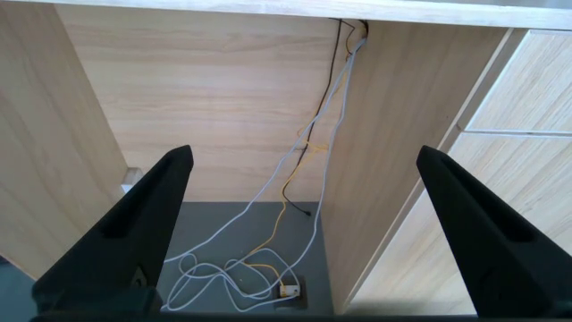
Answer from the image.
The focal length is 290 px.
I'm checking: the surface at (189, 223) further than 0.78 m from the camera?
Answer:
yes
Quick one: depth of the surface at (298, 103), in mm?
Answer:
912 mm
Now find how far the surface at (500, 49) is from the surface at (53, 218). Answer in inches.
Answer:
36.0 in
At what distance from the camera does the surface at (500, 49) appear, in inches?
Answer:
12.7 in
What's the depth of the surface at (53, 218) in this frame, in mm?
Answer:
733 mm
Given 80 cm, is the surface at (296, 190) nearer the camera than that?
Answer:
no
